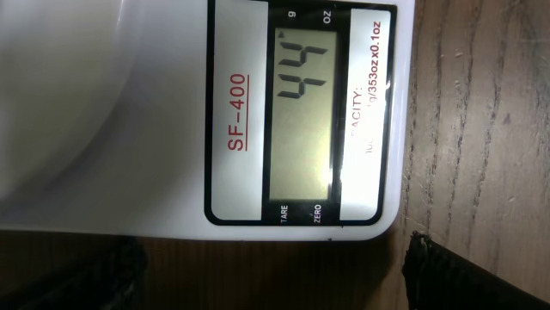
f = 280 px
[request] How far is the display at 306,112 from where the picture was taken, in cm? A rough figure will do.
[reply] Approx. 9 centimetres.
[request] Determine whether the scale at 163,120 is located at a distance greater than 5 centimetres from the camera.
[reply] Yep.
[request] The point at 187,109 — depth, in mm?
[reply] Approx. 85 millimetres.
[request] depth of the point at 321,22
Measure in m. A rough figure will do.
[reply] Approx. 0.08 metres.
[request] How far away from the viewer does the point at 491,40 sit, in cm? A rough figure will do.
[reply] Approx. 10 centimetres.
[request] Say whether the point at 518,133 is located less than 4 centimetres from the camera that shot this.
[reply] Nope.
